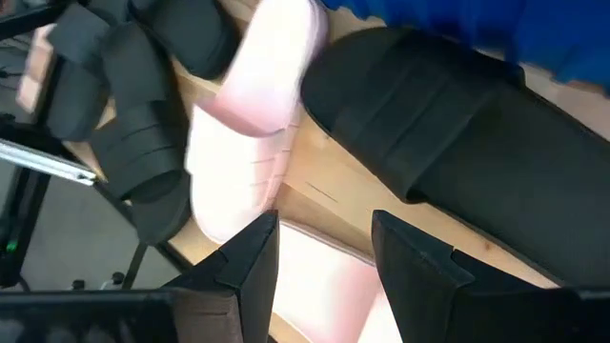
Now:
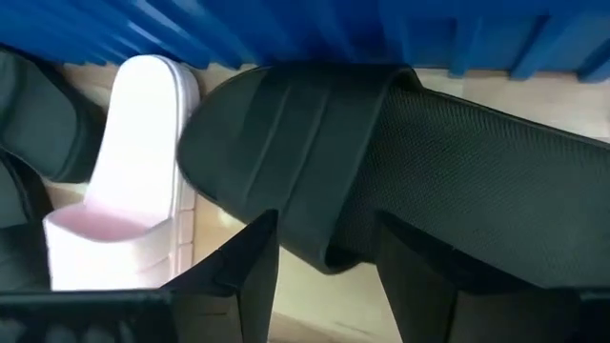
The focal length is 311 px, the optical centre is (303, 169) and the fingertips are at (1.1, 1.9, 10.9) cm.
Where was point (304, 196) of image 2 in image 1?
[406, 147]
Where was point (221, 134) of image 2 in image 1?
[344, 77]
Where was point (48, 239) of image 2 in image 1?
[192, 120]
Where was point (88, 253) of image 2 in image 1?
[224, 138]
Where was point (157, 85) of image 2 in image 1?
[295, 14]
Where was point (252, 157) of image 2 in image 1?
[370, 105]
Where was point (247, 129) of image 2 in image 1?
[371, 81]
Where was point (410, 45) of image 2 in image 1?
[528, 49]
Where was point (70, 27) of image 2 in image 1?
out of view
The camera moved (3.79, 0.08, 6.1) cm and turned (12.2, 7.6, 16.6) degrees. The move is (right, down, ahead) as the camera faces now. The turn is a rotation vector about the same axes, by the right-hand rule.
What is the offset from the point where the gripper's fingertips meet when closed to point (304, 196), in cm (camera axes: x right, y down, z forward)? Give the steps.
Match in image 1: (406, 147)
Lens distortion: small
Corrected for the turn = (406, 147) rotated by (-12.2, -7.6, -16.6) degrees = (361, 190)
Shift in x = 361 − 304 = 57 px
Pixels from centre = 361 − 303 = 58 px
Depth = (focal length × move right − pixels from centre × move ahead) ÷ shift = (311 × 3.79 − 58 × 6.1) ÷ 57 = (1178.69 − 353.8) ÷ 57 = 824.89 ÷ 57 = 14.5 cm
Right of the camera = (x − centre x) × depth ÷ focal length = (304 − 303) × 14.5 ÷ 311 = 0.0 cm
Down from the camera = (y − centre y) × depth ÷ focal length = (196 − 169) × 14.5 ÷ 311 = 1.3 cm
Offset = (right, down, depth) − fingertips = (0.0, 1.3, 14.5) − (1.1, 1.9, 10.9) = (-1.1, -0.6, 3.6) cm
If I closed now, would that point be between the fingertips? no
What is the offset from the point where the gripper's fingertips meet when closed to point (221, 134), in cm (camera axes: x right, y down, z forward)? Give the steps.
Match in image 1: (344, 77)
Lens distortion: small
Corrected for the turn = (344, 77) rotated by (-12.2, -7.6, -16.6) degrees = (285, 144)
Shift in x = 285 − 221 = 64 px
Pixels from centre = 285 − 303 = -18 px
Depth = (focal length × move right − pixels from centre × move ahead) ÷ shift = (311 × 3.79 − (-18) × 6.1) ÷ 64 = (1178.69 − (-109.8)) ÷ 64 = 1288.49 ÷ 64 = 20.1 cm
Right of the camera = (x − centre x) × depth ÷ focal length = (221 − 303) × 20.1 ÷ 311 = -5.3 cm
Down from the camera = (y − centre y) × depth ÷ focal length = (134 − 169) × 20.1 ÷ 311 = -2.3 cm
Offset = (right, down, depth) − fingertips = (-5.3, -2.3, 20.1) − (1.1, 1.9, 10.9) = (-6.4, -4.2, 9.2) cm
If I closed now, would that point be between the fingertips? no
